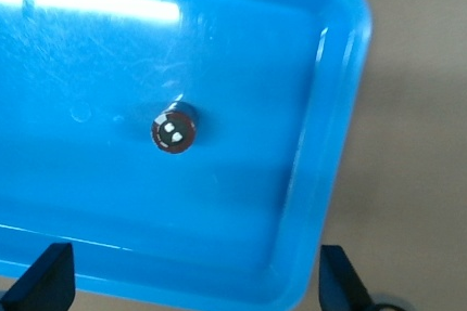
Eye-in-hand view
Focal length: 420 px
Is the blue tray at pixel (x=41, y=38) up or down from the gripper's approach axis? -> up
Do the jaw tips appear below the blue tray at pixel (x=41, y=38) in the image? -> yes
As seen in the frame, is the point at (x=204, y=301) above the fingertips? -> no
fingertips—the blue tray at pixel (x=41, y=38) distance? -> ~23.1 cm
